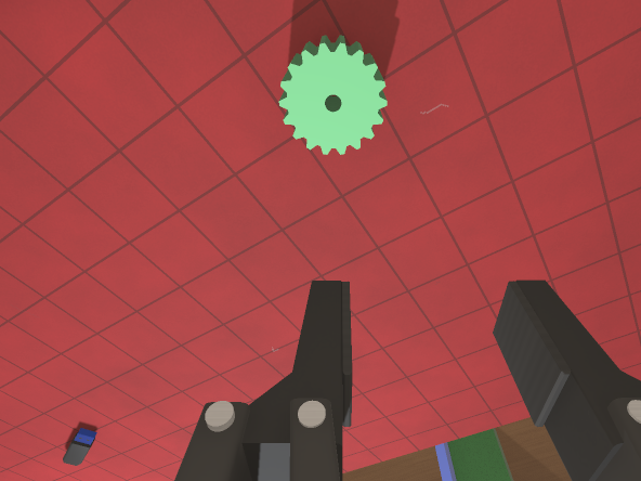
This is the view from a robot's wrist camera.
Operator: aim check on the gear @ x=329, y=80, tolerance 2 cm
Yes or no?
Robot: no
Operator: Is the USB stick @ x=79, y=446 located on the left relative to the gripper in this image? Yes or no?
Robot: yes
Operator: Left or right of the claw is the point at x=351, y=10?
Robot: left
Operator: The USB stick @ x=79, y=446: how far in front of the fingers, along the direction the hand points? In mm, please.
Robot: 78 mm
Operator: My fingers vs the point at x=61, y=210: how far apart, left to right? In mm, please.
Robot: left 155 mm
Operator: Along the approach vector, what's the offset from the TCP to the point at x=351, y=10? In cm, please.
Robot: 8.2 cm
